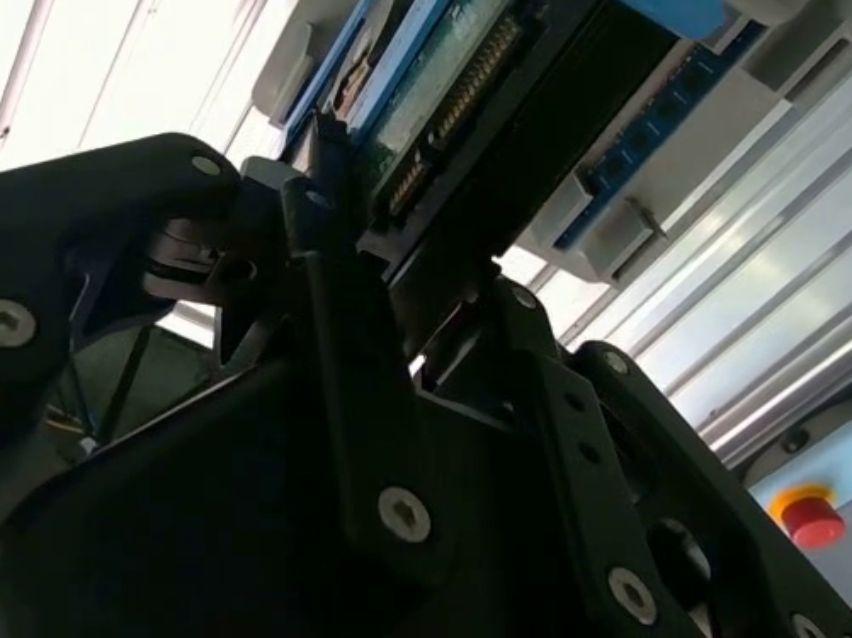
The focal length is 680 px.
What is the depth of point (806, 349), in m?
0.39
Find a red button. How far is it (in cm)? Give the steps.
Pixel: (813, 526)
Edge pixels: (801, 501), (826, 545)
Apparent span = sqrt((826 - 801)**2 + (545 - 501)**2) = 51 px
Real span ~ 2.8 cm
Depth = focal length * real span / apparent span = 680 * 2.8 / 51 = 37.3 cm
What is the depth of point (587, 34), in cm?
10.2
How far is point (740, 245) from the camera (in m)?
0.35
